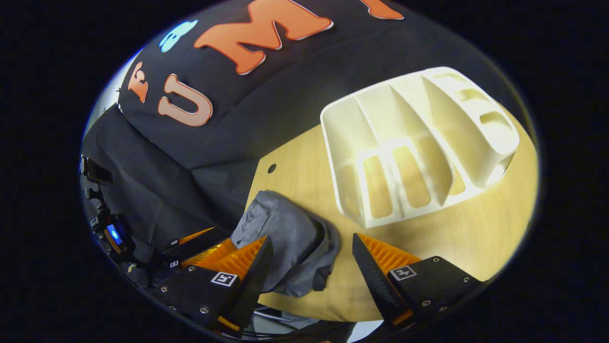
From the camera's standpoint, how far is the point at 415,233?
0.662 ft

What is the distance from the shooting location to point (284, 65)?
12.97 inches

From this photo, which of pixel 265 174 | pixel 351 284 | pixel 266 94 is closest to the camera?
pixel 351 284

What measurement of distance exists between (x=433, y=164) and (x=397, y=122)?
0.128m

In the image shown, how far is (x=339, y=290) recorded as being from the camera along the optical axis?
0.212 meters

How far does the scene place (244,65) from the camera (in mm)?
316

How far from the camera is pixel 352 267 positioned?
9.21 inches

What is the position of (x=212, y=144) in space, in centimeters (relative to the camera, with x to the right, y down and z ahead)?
(-44.1, -14.8, 64.0)

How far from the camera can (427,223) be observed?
7.74 inches

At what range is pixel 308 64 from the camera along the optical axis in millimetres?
330

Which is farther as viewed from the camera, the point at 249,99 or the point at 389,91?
the point at 249,99

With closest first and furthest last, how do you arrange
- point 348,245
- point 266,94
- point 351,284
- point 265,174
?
point 351,284, point 348,245, point 266,94, point 265,174

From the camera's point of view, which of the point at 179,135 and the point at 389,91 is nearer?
the point at 389,91

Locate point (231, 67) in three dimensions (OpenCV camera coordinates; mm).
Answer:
(-210, -344, 312)

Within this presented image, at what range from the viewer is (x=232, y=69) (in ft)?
1.053

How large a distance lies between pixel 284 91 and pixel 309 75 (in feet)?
0.321

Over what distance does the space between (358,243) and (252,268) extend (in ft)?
0.307

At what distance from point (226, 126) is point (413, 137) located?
2.068ft

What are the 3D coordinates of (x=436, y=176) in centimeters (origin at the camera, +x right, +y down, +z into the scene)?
(26.2, 0.9, 22.4)

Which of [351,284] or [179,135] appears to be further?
[179,135]

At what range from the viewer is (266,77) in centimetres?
36.7

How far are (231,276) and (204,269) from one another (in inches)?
0.78

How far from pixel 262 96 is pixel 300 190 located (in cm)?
36.0
